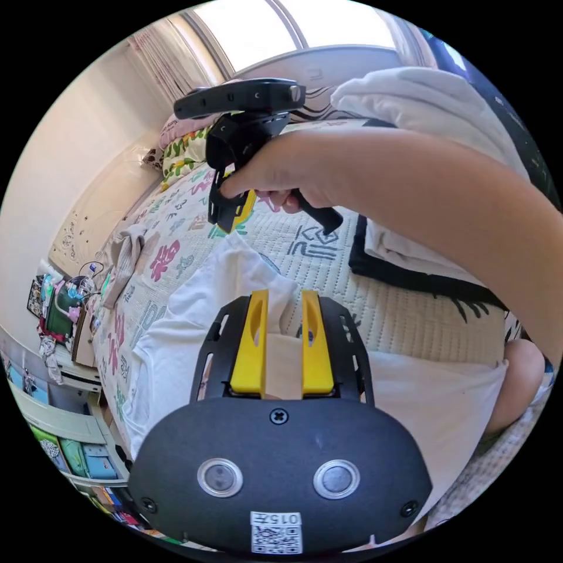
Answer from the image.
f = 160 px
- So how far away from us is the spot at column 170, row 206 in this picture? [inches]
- 25.4 inches
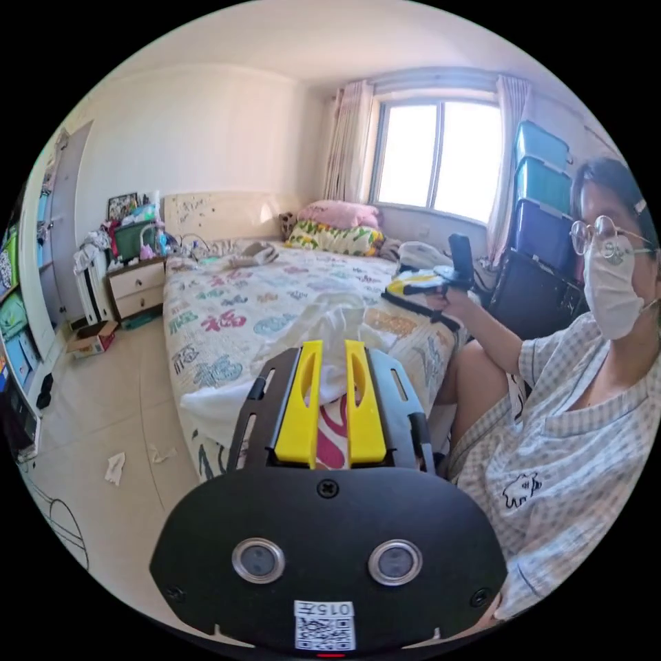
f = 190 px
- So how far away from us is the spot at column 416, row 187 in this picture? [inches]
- 71.7 inches
